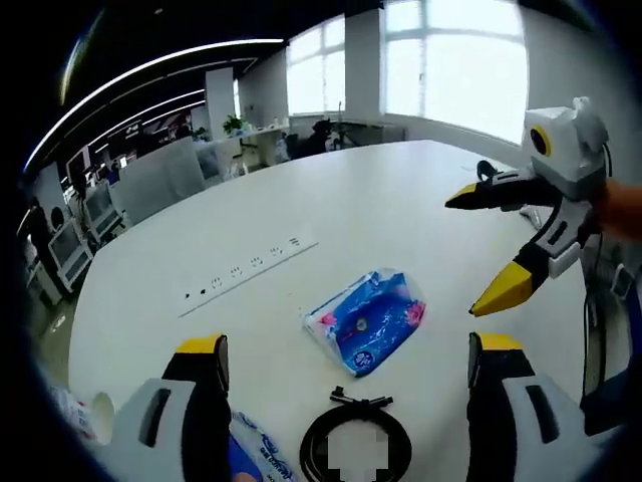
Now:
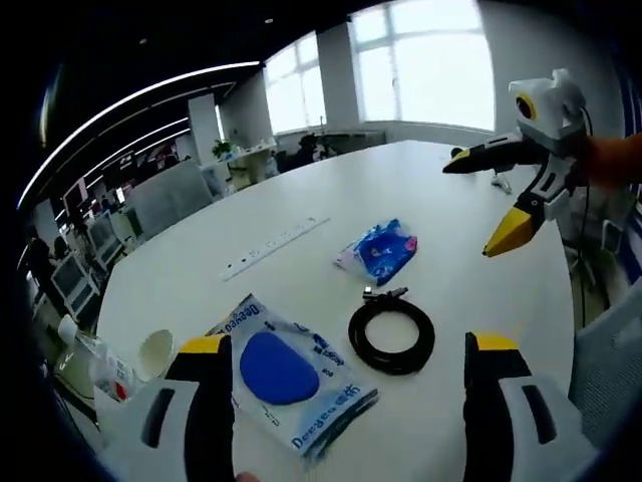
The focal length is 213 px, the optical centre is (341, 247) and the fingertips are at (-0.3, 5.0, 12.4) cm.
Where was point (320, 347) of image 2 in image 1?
[267, 452]
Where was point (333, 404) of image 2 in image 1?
out of view
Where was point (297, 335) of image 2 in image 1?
[243, 428]
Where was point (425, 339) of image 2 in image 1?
[398, 462]
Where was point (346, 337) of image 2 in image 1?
[297, 454]
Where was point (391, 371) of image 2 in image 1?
out of view
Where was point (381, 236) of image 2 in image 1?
[375, 300]
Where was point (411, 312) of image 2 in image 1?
[389, 427]
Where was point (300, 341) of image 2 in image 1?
[246, 436]
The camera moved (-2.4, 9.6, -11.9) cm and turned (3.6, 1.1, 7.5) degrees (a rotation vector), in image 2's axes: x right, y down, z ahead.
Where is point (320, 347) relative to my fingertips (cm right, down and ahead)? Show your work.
Same point in image 1: (267, 452)
Lens distortion: too large to triangulate
Depth by eye ~ 23.1 cm
Right of the camera ~ -2.4 cm
Down from the camera ~ 11.8 cm
From the fingertips = (right, down, depth) - fingertips = (-2.4, 11.8, 23.1) - (-0.3, 5.0, 12.4) = (-2.1, 6.8, 10.7) cm
Would the fingertips close on that exact spot? no
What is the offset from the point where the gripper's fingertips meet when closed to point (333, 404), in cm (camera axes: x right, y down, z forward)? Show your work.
Same point in image 1: out of view, so can't triangulate
Depth by eye ~ 16.9 cm
Right of the camera ~ -0.7 cm
Down from the camera ~ 15.4 cm
From the fingertips = (right, down, depth) - fingertips = (-0.7, 15.4, 16.9) - (-0.3, 5.0, 12.4) = (-0.4, 10.4, 4.5) cm
Would the fingertips close on that exact spot? no
